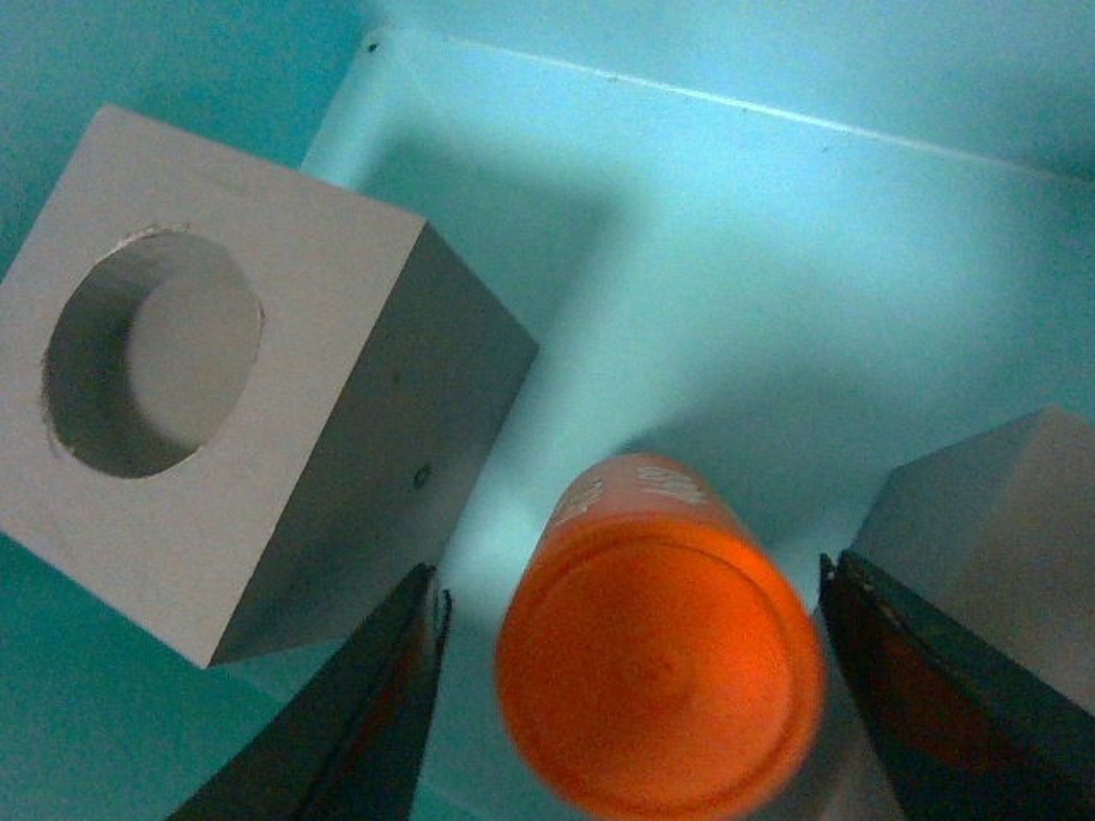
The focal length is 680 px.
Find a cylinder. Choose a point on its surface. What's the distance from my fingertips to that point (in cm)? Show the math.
Where the fingertips would meet: at (602, 571), depth ≈ 10.0 cm
Cylinder: at (659, 657), depth ≈ 9.0 cm
Ahead = object depth - fingertip depth = 9.0 - 10.0 = -1.0 cm
Right of the fingertips ≈ 0.7 cm
Down from the fingertips ≈ 0.9 cm
Straight-line distance = sqrt(ahead^2 + right^2 + down^2) = sqrt((-1.0)^2 + 0.7^2 + 0.9^2) = 1.5 cm
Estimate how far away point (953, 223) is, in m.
0.184
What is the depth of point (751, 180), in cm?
20.0
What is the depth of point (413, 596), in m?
0.087
